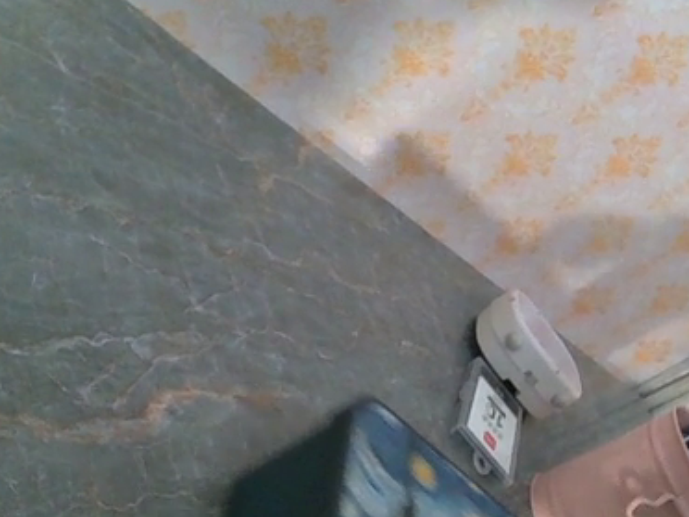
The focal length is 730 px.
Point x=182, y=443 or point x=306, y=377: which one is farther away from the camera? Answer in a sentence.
Comparing point x=182, y=443 with point x=306, y=377, the object at greater depth is point x=306, y=377.
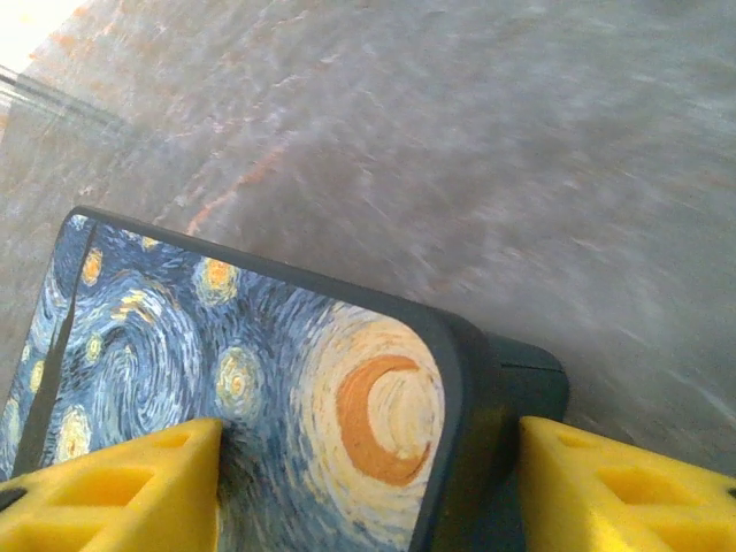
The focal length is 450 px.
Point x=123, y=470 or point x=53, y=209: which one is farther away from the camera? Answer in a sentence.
Comparing point x=123, y=470 with point x=53, y=209, the object at greater depth is point x=53, y=209.
